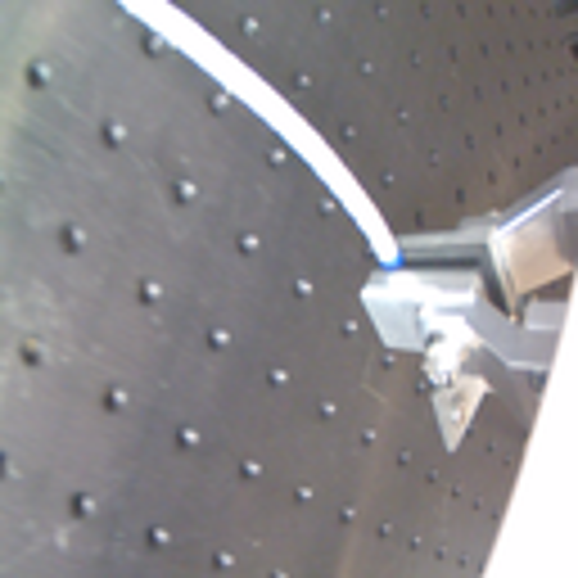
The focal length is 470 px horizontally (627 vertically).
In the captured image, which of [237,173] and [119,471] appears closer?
[119,471]

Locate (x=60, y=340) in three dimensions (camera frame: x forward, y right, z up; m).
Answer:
(0.115, -0.059, -0.010)

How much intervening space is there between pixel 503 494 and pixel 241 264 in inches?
7.97

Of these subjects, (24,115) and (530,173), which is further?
(530,173)

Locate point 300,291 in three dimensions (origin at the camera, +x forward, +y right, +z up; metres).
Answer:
(0.164, 0.005, -0.001)

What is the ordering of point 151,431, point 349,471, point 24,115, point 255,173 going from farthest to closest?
point 349,471 → point 255,173 → point 151,431 → point 24,115

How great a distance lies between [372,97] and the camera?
0.600ft

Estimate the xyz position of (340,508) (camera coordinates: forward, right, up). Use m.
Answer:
(0.174, 0.021, -0.063)

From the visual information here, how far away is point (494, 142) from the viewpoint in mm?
242

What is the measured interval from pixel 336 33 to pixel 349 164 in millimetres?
39

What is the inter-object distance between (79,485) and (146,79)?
88 millimetres

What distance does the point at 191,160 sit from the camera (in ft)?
0.45

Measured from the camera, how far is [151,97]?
129mm

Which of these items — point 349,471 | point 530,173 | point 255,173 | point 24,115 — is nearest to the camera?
point 24,115

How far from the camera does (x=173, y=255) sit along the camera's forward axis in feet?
0.44

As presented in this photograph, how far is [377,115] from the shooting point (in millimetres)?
184

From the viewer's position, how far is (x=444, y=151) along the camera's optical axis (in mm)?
212

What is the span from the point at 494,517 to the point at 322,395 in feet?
0.50

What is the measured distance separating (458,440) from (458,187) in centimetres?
9.2

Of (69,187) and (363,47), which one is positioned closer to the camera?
(69,187)

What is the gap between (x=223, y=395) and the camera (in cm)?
14.4

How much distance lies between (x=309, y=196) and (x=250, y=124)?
0.03m

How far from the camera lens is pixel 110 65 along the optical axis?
4.79 inches
